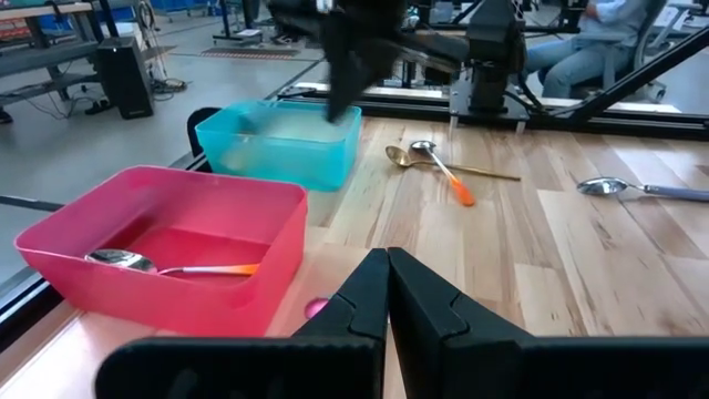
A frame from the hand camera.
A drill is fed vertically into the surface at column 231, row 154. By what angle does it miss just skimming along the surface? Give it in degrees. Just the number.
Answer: 2
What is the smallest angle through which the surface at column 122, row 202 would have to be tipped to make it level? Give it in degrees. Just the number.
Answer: 89
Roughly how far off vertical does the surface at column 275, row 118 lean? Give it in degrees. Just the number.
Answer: 24
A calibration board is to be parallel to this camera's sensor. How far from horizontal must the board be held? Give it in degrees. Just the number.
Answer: 57
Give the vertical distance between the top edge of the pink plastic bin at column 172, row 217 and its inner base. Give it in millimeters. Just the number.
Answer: 64
